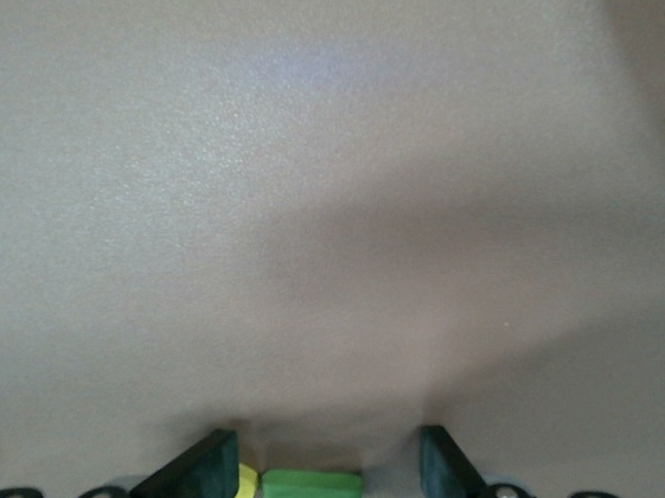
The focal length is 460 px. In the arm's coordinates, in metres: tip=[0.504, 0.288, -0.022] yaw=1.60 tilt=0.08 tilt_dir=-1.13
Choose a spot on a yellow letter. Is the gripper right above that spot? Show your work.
Yellow letter: pixel (248, 486)
Spot straight below the gripper: (333, 439)
Gap right in the picture ~ -0.026 m
Gap up in the picture ~ -0.008 m
Picture right, in the arm's axes = (cos(yaw), sin(yaw)) = (cos(1.60), sin(1.60)) = (-0.029, 1.000)
Picture up, in the arm's axes = (-sin(yaw), cos(yaw)) = (-1.000, -0.029)
Move = gap right * picture right + gap up * picture up = -0.026 * (-0.029, 1.000) + (-0.008) * (-1.000, -0.029) = (0.009, -0.026) m
New position = tip + move = (0.504, 0.288) + (0.009, -0.026) = (0.513, 0.262) m
Distance to move = sqrt(0.009**2 + (-0.026)**2) = 0.028 m
Lined up (within 0.02 m)? 0.028 >= 0.02, so no
